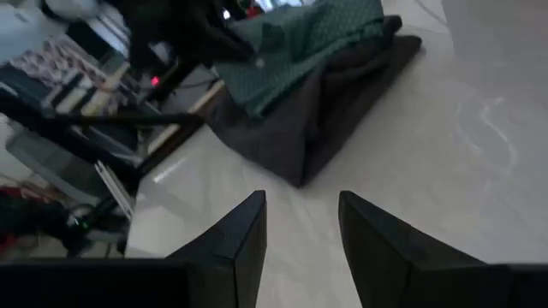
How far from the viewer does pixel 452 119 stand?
26.8 centimetres

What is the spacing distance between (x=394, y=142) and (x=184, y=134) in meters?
0.505

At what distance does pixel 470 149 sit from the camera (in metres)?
0.241

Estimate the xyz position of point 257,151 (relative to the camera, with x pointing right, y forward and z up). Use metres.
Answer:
(-0.023, 0.363, 0.004)

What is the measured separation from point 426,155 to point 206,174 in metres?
0.362

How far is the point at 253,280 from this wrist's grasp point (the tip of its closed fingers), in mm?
40

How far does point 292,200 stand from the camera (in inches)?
13.26

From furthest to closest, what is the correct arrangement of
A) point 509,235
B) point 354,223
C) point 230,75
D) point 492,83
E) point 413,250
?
point 230,75 > point 492,83 > point 509,235 > point 354,223 > point 413,250

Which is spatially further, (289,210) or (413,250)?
(289,210)

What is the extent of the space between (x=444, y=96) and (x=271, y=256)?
252 mm

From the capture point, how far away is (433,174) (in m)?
0.248

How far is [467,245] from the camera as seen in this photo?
0.660 ft

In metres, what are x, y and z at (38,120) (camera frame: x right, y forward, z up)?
(-0.489, 0.568, 0.072)

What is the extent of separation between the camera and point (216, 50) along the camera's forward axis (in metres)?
0.313

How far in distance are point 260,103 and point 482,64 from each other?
0.817ft

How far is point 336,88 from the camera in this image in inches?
13.52

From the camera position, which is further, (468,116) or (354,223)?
(468,116)

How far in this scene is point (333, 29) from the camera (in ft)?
1.136

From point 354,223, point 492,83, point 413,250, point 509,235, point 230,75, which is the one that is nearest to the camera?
point 413,250

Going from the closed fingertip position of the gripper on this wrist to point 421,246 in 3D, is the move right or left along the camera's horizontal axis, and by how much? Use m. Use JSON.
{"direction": "right", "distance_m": 0.023}

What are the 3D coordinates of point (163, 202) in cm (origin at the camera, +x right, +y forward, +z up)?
(-22.1, 54.6, -9.3)

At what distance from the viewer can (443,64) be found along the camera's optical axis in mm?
316

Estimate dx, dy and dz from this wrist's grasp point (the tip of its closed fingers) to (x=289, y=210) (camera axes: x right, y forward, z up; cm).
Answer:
(0.7, 21.9, -4.7)

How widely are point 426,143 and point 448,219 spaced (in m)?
0.082

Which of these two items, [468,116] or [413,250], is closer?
[413,250]

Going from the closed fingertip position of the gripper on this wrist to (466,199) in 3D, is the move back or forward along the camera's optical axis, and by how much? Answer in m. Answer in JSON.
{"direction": "forward", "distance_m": 0.110}

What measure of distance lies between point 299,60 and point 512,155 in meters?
0.241
